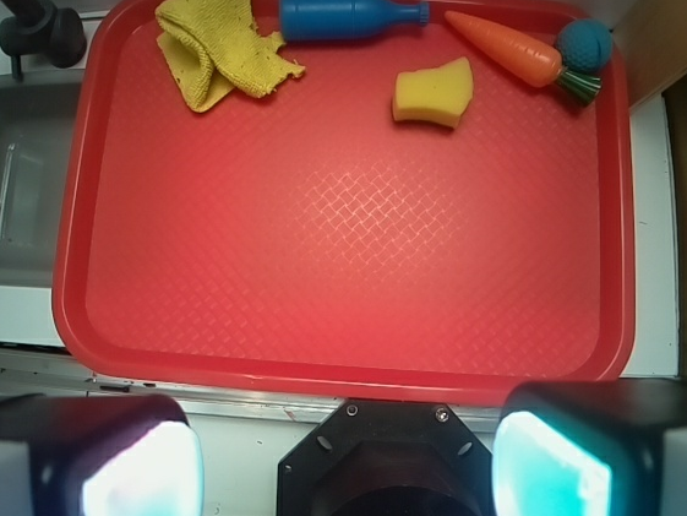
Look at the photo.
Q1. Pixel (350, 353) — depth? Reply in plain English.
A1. The camera's distance to pixel (350, 353) comes out to 28.4 cm.

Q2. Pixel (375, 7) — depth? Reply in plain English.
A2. The camera's distance to pixel (375, 7) comes out to 29.3 cm.

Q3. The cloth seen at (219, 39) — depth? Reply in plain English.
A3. The camera's distance to the cloth seen at (219, 39) comes out to 29.5 cm.

